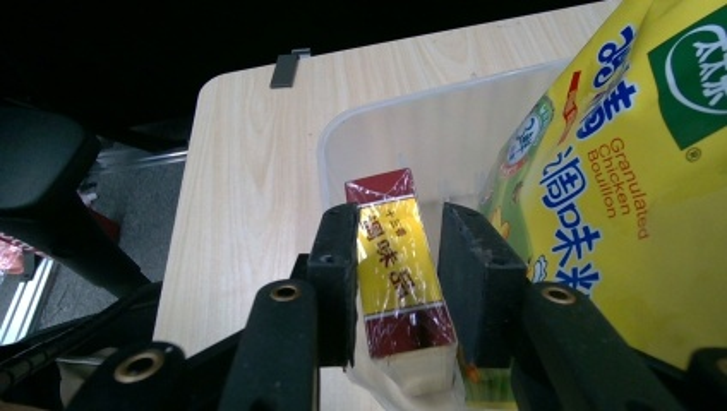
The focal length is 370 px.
Which object, point (525, 209) or point (429, 317), has more distance to the camera? Return JSON.
Answer: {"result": "point (525, 209)"}
Which object, point (570, 160) or the yellow chicken bouillon pouch @ (626, 196), has more distance to the camera? Return JSON.
Answer: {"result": "point (570, 160)"}
Which object, point (431, 321) or point (264, 259), has more distance to the camera? Return JSON.
Answer: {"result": "point (264, 259)"}
Which object, point (679, 254) or point (537, 182), has more distance to the camera? Return JSON.
Answer: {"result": "point (537, 182)"}
how far the yellow chicken bouillon pouch @ (626, 196) from point (429, 317)
I need it in millimeters. Return JSON.
Answer: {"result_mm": 66}
In the actual world, point (570, 160) is how far from point (679, 254), in millimeters? Return JSON.
Answer: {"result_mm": 44}
